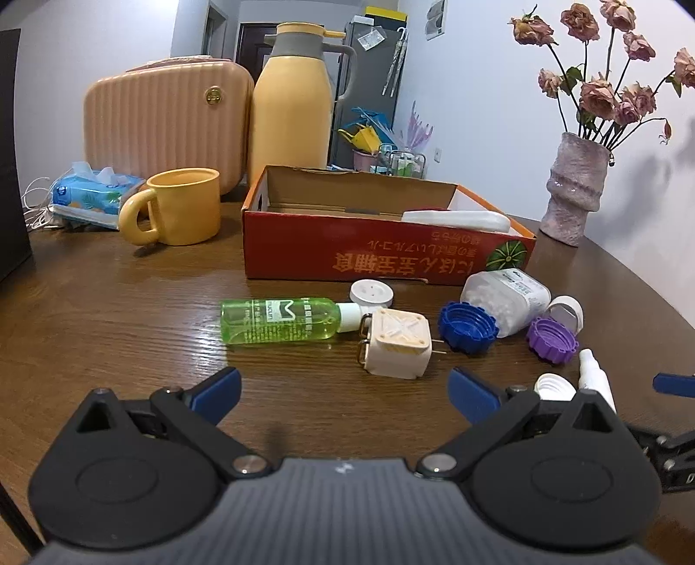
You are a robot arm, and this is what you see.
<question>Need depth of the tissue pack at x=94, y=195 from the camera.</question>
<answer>It's roughly 33.5 cm from the lens.</answer>
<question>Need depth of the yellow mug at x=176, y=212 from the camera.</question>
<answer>It's roughly 32.9 cm from the lens.</answer>
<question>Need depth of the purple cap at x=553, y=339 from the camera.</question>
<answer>It's roughly 25.9 cm from the lens.</answer>
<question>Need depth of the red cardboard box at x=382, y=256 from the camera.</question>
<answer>It's roughly 31.4 cm from the lens.</answer>
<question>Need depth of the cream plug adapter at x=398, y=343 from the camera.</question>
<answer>It's roughly 20.9 cm from the lens.</answer>
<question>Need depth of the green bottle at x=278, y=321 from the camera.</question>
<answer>It's roughly 22.2 cm from the lens.</answer>
